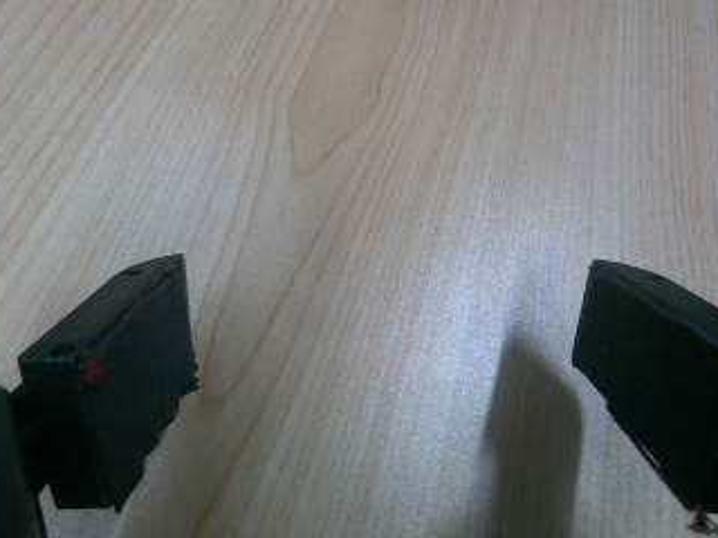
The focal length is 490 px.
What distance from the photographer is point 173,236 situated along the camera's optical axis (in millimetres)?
109

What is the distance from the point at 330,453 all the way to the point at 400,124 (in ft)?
0.279

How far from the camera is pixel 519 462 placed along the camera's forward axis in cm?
9.5

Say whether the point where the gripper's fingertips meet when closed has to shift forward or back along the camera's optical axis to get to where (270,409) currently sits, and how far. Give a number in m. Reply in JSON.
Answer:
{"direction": "back", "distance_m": 0.019}

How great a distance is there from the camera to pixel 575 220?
122mm

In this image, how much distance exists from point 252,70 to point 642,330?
114 mm

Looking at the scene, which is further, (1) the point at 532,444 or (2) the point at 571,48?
(2) the point at 571,48

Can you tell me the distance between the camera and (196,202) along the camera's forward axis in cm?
11.3

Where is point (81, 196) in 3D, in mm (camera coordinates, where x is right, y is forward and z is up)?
(-65, 111, 17)

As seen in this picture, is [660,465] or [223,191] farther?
[223,191]

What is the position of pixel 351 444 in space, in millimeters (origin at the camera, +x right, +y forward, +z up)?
(-2, 93, -34)

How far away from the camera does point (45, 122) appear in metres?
0.119

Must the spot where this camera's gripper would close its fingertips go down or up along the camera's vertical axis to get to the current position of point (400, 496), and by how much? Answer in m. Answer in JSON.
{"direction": "down", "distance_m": 0.036}

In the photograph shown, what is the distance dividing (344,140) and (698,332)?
8.8 centimetres

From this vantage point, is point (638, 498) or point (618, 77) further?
point (618, 77)

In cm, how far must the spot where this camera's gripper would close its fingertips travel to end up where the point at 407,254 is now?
1.1

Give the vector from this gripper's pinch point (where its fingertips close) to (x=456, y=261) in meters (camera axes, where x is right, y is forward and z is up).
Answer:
(0.017, 0.001, 0.008)

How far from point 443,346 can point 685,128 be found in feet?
0.328

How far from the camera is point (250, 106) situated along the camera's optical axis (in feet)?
0.420

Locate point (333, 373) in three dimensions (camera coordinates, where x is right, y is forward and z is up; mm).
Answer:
(-5, 99, -21)

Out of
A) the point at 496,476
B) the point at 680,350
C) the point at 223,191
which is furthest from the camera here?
the point at 223,191

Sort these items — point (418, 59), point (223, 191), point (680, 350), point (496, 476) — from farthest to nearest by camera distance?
point (418, 59) > point (223, 191) > point (496, 476) > point (680, 350)

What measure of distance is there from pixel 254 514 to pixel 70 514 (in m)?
0.030

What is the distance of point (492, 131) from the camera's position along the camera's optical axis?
133 millimetres

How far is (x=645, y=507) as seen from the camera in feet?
0.307

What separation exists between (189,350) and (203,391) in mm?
15

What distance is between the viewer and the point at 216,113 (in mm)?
126
